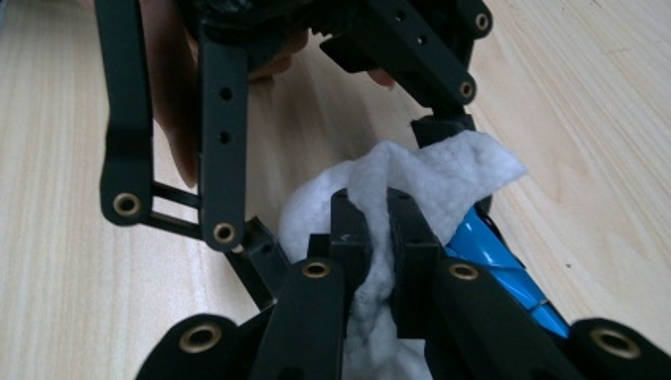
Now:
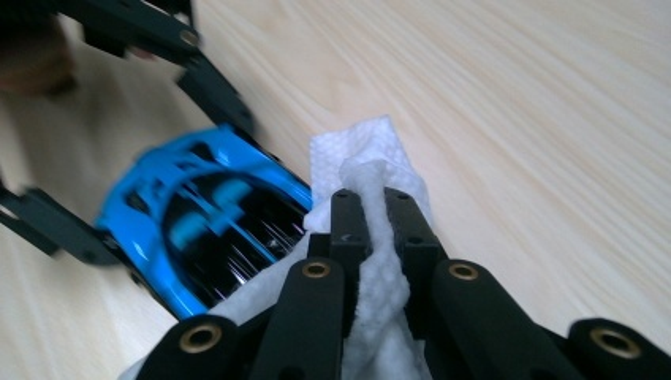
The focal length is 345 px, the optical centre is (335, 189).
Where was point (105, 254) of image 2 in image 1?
moved
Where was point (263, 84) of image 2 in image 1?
hidden
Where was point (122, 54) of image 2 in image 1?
[354, 72]
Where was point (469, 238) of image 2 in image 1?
out of view
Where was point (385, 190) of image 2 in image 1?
moved
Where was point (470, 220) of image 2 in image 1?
out of view
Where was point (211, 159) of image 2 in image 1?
moved
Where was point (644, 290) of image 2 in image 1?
out of view
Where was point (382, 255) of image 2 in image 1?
moved
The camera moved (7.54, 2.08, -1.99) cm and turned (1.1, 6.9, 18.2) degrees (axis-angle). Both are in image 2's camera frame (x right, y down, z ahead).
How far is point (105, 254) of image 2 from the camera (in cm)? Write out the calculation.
Match in image 1: it moved, so can't triangulate
Depth by eye ≈ 11.8 cm
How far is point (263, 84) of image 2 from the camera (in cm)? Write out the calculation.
Match in image 1: hidden, so can't triangulate
Depth by eye ≈ 19.0 cm
